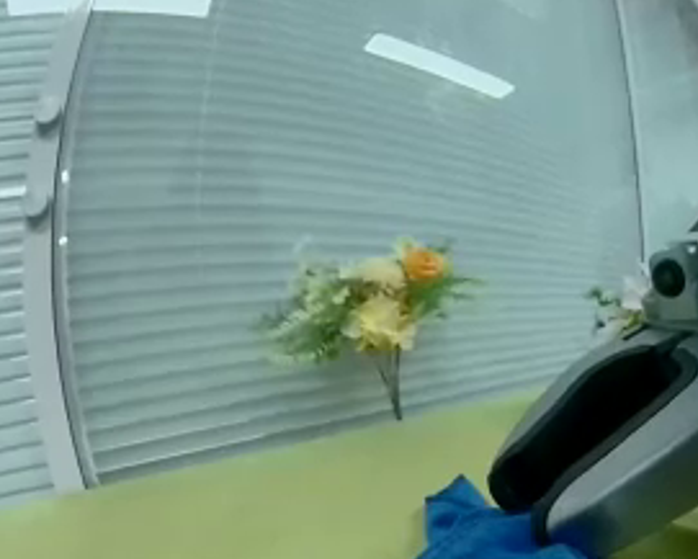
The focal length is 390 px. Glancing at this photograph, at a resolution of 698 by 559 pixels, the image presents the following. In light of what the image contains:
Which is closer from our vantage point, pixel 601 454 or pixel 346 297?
pixel 601 454

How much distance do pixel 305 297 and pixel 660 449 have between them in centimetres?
39.6

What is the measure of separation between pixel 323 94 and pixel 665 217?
92.0 centimetres

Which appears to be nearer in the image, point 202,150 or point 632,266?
point 202,150

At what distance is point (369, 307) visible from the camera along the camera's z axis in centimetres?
44.9

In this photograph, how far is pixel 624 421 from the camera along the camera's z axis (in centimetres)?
13.3

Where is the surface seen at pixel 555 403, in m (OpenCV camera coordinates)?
(0.084, 0.050, 0.142)

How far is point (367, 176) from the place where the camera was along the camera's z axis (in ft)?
1.801

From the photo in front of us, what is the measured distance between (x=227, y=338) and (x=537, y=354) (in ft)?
1.593

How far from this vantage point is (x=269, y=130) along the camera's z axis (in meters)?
0.513

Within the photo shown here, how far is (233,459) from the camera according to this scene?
1.369 ft

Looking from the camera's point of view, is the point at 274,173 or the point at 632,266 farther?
the point at 632,266

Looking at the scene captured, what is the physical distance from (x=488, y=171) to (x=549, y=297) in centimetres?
25.0

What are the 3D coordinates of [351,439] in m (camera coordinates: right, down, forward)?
(-0.005, 0.179, 0.436)

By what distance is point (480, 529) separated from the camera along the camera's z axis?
104 millimetres

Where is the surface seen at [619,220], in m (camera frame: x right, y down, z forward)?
(0.585, -0.168, 0.753)

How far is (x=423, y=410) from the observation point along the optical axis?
1.725 feet

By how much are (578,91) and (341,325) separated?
73.6 centimetres

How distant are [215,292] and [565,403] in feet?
1.342

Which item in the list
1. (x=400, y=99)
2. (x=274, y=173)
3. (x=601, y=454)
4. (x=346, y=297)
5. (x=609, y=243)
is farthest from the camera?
(x=609, y=243)

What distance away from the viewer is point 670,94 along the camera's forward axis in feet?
3.144

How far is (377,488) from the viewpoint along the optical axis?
11.11 inches

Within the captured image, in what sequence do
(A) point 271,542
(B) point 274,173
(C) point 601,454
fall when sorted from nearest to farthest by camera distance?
(C) point 601,454 < (A) point 271,542 < (B) point 274,173
